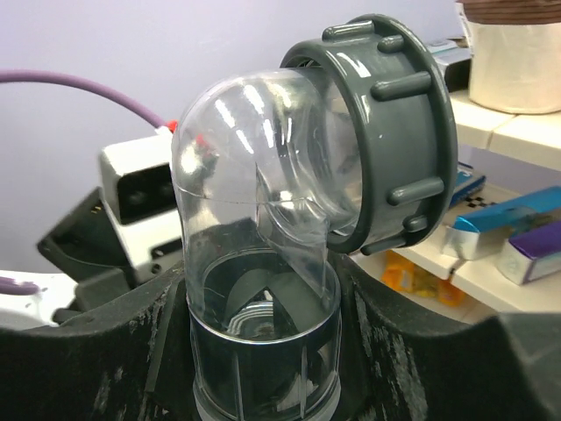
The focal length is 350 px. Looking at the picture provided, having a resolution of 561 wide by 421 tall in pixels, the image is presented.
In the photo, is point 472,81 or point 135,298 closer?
point 135,298

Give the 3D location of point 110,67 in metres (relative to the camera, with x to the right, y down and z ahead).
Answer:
(-0.245, -0.207, 0.485)

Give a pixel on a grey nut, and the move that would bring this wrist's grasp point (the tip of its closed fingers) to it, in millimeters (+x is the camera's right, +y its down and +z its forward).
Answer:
[394, 132], offset (32, -38, -69)

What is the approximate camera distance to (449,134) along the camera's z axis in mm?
83

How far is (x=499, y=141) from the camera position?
337 millimetres

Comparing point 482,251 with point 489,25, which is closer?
point 489,25

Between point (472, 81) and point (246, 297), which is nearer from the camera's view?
point (246, 297)

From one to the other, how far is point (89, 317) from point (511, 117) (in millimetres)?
419

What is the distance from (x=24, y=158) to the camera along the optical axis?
20.16 inches

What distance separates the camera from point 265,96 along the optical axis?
0.08 meters

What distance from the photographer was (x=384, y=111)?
0.261ft

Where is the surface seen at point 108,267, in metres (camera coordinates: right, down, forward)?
(-0.119, 0.037, 0.232)

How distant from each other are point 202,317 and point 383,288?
5.2cm

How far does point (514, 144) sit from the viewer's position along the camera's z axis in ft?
1.08

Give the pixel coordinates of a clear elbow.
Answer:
(255, 220)

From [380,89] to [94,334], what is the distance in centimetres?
7.8

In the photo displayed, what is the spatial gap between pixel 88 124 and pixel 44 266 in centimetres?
28.2

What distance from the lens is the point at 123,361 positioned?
69 millimetres

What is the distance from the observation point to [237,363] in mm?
92
